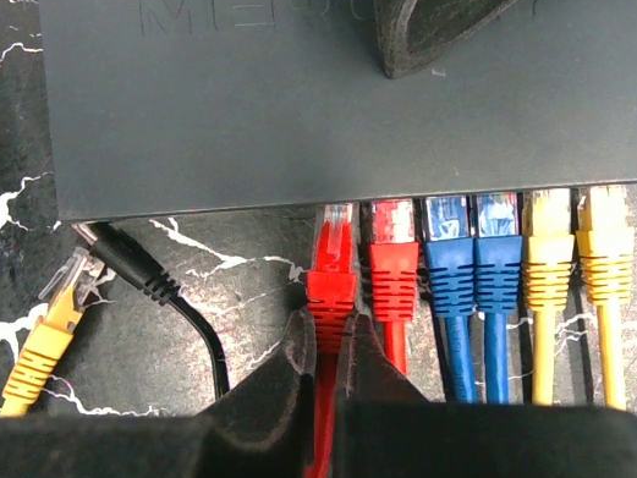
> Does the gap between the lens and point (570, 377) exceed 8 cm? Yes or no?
yes
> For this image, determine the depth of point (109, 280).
16.3 cm
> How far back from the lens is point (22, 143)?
16.3 cm
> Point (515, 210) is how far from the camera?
14.4 cm
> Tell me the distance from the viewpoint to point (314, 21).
13.4 cm
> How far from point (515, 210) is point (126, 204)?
10.2 cm
